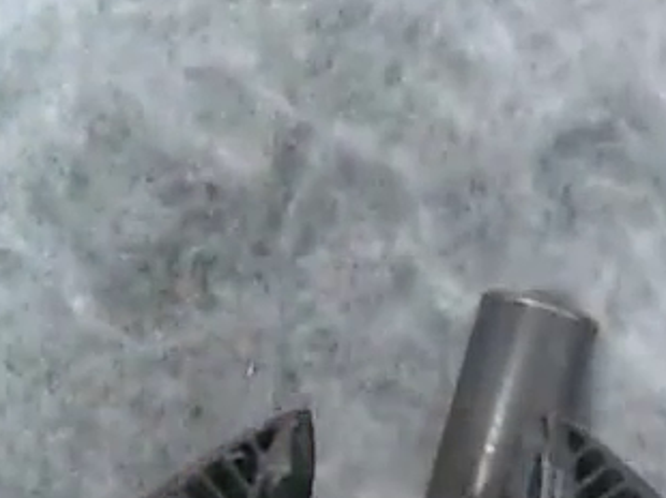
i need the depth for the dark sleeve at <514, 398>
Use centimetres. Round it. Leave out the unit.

15

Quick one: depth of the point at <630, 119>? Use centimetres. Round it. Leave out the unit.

16

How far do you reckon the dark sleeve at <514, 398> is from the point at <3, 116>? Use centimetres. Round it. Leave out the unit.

10

